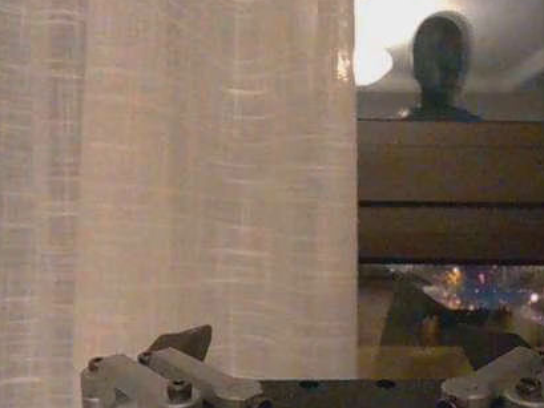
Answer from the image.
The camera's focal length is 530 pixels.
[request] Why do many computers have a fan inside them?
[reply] The fan moves air through the computer to keep its parts from overheating.
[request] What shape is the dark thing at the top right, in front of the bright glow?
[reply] It is a rounded, head-like oval on a narrower neck.
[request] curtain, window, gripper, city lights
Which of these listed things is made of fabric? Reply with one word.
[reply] Curtain
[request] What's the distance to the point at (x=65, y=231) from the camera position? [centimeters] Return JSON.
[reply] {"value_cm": 34.2}
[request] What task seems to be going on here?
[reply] Possibly moving a curtain
